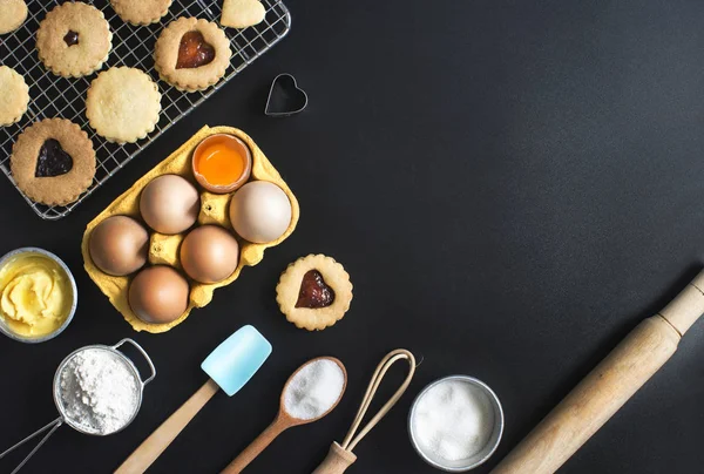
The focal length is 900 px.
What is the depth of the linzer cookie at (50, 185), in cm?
72.3
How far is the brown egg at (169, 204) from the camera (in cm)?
70.3
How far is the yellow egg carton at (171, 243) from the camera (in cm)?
72.6
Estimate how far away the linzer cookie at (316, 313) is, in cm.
73.8
